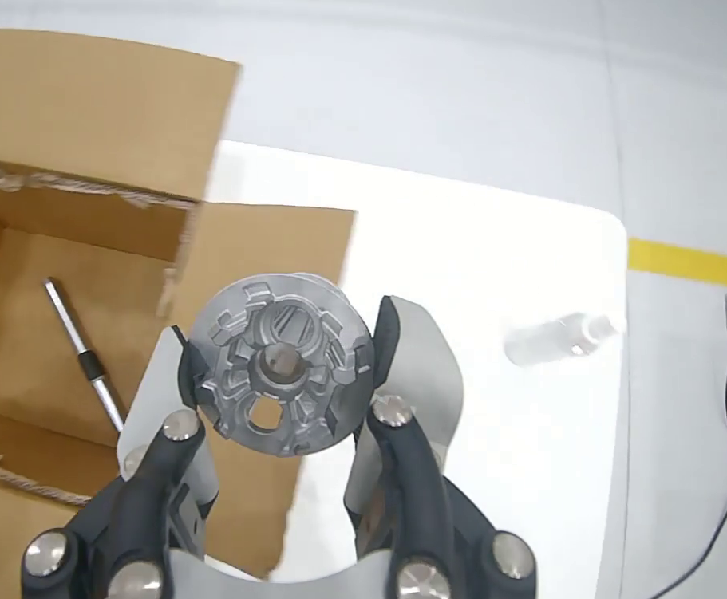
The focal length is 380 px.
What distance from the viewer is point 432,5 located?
4.486 ft

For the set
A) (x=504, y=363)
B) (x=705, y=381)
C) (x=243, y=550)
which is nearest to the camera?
(x=243, y=550)

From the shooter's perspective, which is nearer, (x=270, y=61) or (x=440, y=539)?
(x=440, y=539)

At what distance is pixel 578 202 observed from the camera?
1.266m

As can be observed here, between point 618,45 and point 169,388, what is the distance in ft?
6.143

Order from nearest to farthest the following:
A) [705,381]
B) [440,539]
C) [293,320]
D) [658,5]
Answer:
[440,539], [293,320], [705,381], [658,5]

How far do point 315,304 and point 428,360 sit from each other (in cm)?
3.2

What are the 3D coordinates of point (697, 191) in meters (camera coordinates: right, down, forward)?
(1.044, -0.335, 1.336)

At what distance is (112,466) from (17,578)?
115 millimetres

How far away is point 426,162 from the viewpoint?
1219 mm

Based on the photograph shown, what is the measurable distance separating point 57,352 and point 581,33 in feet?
5.939

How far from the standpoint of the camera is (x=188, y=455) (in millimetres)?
75

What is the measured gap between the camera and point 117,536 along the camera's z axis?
0.189 feet

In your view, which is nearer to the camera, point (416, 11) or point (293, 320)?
point (293, 320)

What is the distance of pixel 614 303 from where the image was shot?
0.488m

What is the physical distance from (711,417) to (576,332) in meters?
1.142

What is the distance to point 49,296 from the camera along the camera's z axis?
0.370 metres

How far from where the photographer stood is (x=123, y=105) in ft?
0.910

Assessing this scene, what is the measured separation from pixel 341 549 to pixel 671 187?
1.484 meters

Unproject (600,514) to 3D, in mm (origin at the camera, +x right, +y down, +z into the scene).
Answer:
(242, 223, 427)

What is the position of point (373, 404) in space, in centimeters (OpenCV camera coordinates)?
(0.1, 2.4, 8.6)

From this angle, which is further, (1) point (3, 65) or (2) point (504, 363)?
(2) point (504, 363)

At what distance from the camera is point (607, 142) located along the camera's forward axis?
1.331 meters
